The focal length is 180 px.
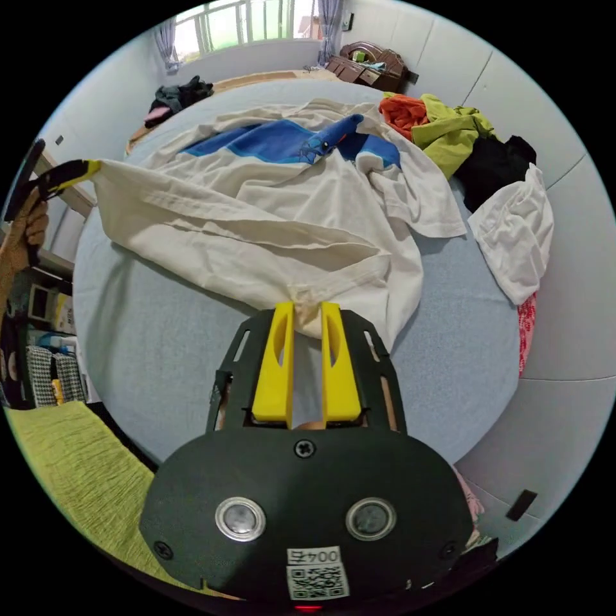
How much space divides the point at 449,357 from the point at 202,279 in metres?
0.537

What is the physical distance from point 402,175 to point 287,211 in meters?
0.371

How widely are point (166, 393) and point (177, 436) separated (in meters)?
0.103

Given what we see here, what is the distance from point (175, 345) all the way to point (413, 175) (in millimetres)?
757

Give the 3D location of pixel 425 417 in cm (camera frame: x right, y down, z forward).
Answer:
(25.3, 23.2, 29.0)

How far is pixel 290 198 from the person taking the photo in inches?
13.94

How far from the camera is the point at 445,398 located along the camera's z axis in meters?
0.298

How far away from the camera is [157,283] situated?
304 millimetres

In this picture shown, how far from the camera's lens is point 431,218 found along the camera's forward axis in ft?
1.235

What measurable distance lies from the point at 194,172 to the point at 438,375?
78.9 centimetres

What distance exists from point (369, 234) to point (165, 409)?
0.563 metres

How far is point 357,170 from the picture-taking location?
1.140 feet

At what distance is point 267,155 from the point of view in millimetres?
368

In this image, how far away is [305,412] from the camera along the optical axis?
0.281 metres

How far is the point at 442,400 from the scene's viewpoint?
11.71 inches

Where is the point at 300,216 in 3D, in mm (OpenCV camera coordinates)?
(-15, -188, 341)

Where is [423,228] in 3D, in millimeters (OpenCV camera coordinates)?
(284, -198, 366)

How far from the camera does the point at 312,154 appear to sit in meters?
0.362
